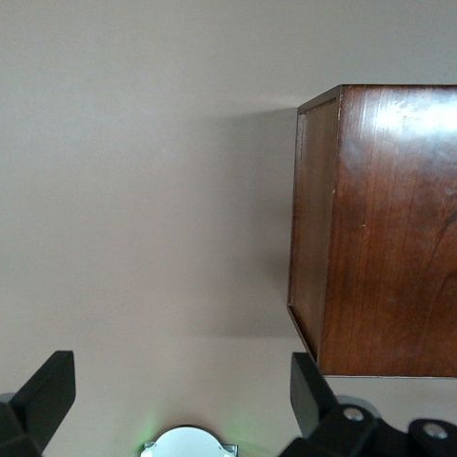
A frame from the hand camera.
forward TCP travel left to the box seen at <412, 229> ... 25.6 centimeters
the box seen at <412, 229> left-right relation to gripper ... right
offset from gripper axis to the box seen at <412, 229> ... 24.4 centimeters to the right, 4.3 centimeters up
